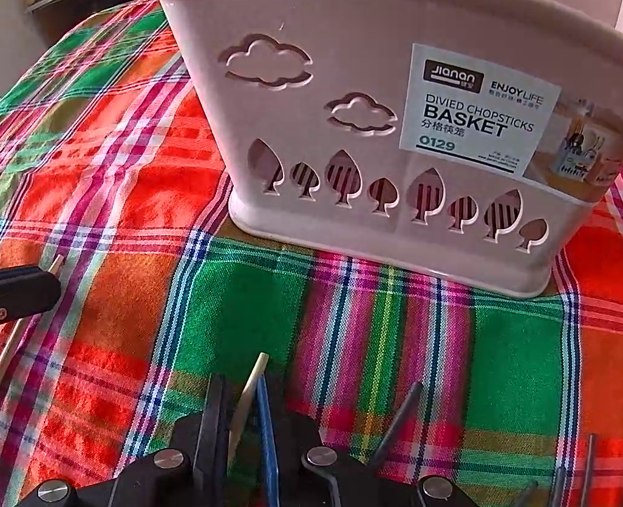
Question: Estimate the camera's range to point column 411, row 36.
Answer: about 2.9 in

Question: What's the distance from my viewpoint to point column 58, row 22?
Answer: about 37.3 in

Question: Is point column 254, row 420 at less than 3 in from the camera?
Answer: no

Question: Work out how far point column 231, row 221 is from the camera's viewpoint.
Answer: about 6.3 in

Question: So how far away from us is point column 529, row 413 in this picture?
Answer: about 4.4 in

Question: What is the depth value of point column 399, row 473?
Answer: about 4.1 in

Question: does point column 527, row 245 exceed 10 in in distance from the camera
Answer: no

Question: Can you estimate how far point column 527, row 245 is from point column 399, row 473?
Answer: about 3.6 in

